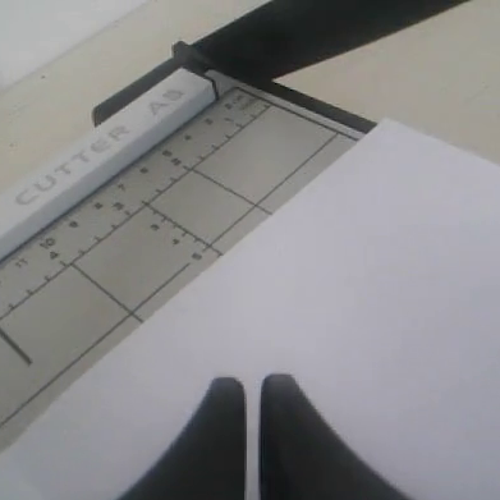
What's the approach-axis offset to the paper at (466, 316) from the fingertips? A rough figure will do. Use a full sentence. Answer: Depth-wise, along the approach, the paper at (466, 316) lies in front of the fingers by 3 cm.
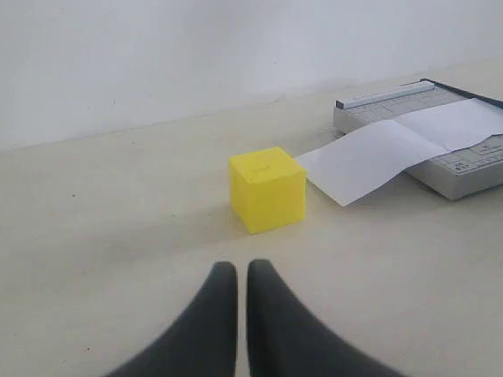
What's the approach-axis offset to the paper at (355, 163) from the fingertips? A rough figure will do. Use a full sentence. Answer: Depth-wise, along the approach, the paper at (355, 163) lies in front of the fingers by 36 cm.
